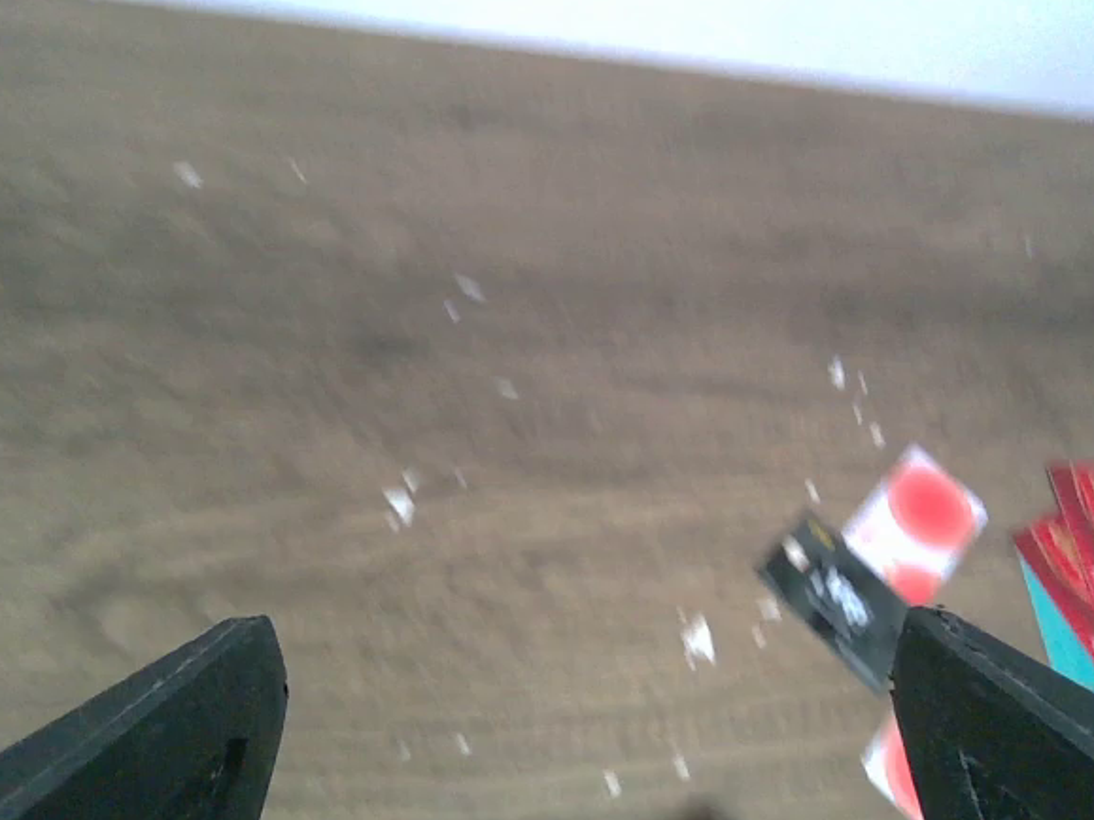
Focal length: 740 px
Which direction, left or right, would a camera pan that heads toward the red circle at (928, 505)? right
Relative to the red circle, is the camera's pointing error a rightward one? no
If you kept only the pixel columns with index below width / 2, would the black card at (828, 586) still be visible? no
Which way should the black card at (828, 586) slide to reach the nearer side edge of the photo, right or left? right
